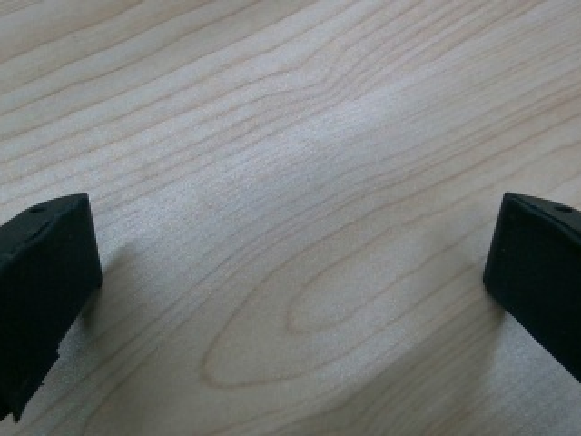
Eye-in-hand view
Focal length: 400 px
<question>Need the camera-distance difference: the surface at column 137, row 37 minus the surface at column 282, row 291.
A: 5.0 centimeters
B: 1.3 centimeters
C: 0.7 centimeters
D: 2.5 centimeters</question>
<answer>D</answer>
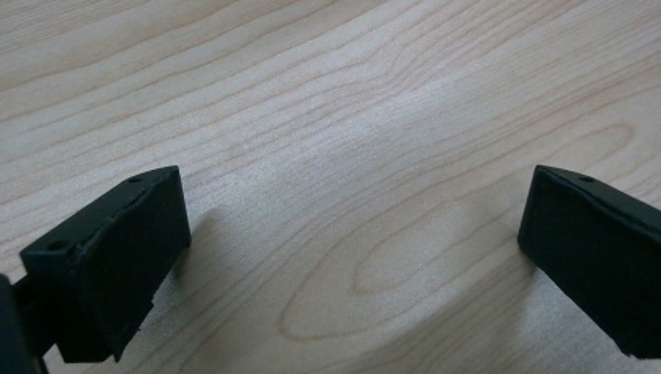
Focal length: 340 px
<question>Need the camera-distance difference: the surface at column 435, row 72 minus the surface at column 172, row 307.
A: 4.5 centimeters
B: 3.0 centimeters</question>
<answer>B</answer>
